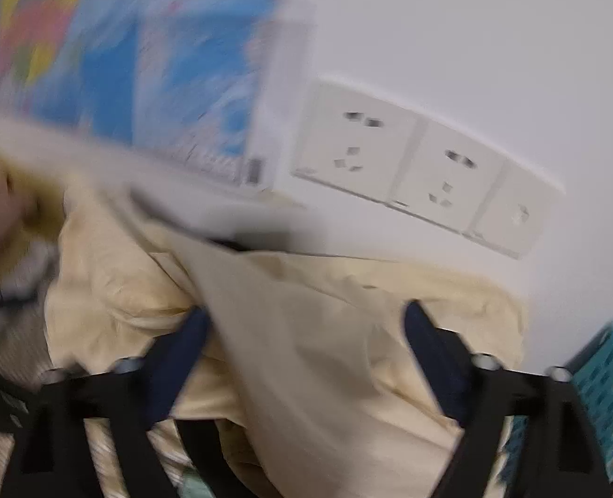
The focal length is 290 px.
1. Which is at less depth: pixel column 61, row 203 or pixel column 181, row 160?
pixel column 181, row 160
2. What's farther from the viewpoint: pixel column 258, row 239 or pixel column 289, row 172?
pixel column 258, row 239
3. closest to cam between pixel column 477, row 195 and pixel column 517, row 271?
pixel column 477, row 195
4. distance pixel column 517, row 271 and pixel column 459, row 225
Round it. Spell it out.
eleven centimetres
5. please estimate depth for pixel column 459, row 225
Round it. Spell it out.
twenty-four centimetres
